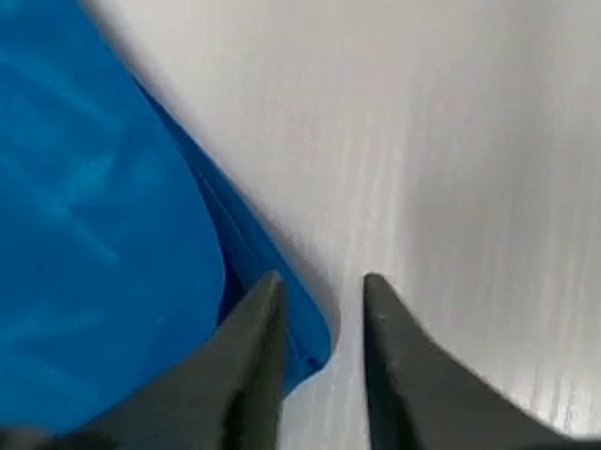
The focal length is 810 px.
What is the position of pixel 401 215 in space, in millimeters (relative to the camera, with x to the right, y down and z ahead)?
(26, -2, 209)

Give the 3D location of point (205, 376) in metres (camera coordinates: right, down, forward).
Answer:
(-0.011, 0.018, 0.098)

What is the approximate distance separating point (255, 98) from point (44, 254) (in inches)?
3.35

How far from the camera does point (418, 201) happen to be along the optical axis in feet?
0.678

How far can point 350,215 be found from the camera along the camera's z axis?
0.215 metres

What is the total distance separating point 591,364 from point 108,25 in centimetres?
16.3

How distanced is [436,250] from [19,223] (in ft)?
0.432

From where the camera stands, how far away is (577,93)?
0.188 metres

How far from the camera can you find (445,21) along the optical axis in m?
0.198

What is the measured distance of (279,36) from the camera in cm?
21.7

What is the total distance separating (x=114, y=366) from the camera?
0.801 feet

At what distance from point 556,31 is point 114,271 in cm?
14.0

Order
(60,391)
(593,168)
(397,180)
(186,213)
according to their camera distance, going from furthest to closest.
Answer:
(60,391) > (186,213) > (397,180) > (593,168)

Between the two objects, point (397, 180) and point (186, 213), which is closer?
point (397, 180)

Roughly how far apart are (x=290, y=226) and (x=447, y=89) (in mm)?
57

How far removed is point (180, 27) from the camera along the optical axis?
0.229m

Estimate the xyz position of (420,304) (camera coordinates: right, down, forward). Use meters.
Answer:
(0.031, 0.020, 0.209)

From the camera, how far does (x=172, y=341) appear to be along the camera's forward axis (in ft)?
0.766

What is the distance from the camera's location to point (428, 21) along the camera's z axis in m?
0.200

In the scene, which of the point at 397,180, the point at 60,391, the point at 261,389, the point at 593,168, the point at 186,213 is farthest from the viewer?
the point at 60,391

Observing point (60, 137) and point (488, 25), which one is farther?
point (60, 137)

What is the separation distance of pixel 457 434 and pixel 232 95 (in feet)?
0.524

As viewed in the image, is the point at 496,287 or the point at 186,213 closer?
the point at 496,287
